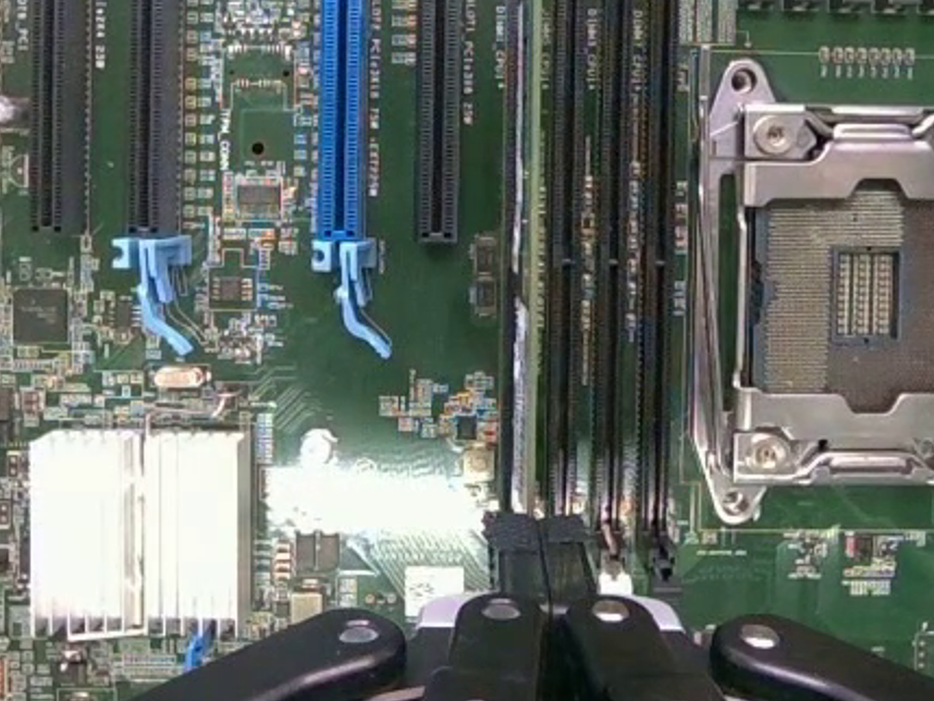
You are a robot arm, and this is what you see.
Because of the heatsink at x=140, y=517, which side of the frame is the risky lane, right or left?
Left.
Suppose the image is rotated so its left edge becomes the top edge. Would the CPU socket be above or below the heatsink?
Below.
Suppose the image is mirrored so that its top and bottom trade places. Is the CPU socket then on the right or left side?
Right.
